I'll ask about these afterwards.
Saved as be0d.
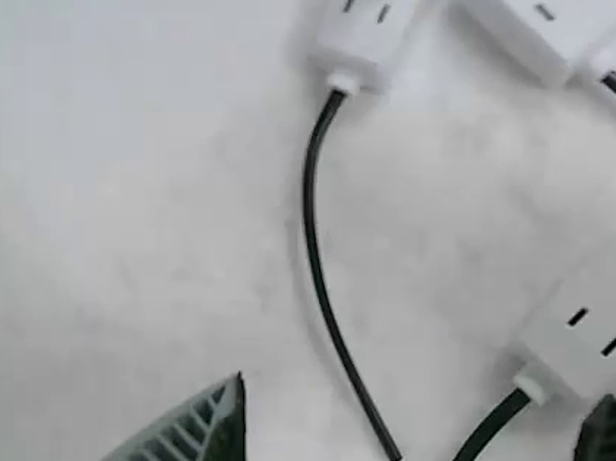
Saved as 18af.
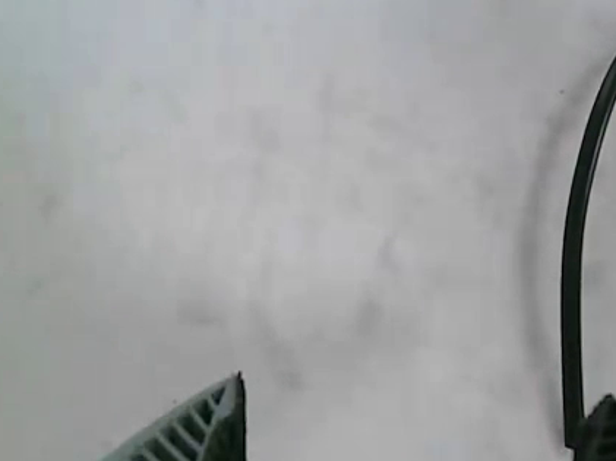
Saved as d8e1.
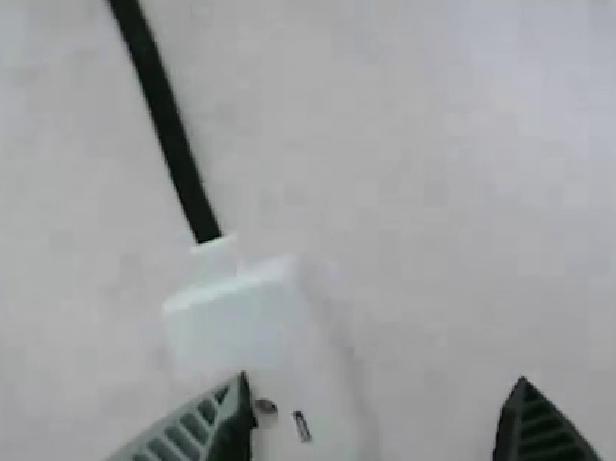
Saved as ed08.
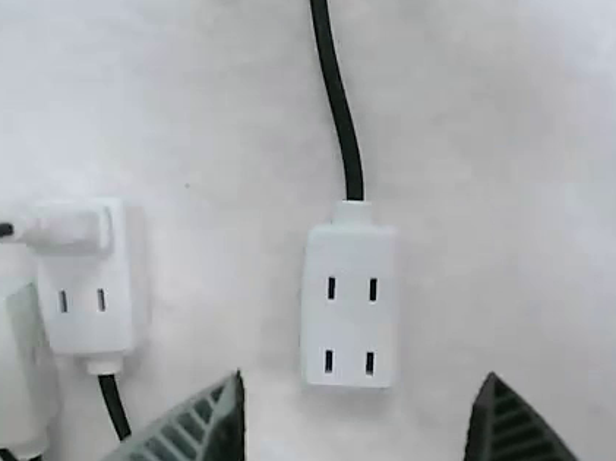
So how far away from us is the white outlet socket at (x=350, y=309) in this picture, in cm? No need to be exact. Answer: 19
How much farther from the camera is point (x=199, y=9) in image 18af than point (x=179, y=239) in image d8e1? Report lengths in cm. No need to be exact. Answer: 4
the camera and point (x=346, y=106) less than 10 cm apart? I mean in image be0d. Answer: No.
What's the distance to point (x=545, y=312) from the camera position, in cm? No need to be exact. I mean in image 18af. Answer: 15
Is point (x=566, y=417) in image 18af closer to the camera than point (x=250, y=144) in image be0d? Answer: Yes.
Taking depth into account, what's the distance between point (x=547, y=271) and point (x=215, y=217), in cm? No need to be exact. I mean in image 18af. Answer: 8
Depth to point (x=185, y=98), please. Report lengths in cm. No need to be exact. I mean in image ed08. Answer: 18
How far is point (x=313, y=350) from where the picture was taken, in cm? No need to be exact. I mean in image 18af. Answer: 16
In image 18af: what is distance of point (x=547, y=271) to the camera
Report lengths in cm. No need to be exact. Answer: 16
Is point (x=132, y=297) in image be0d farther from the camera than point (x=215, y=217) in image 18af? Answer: Yes.
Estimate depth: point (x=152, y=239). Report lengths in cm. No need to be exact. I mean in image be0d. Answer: 21
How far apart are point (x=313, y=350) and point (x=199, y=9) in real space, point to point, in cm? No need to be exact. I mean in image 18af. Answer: 9
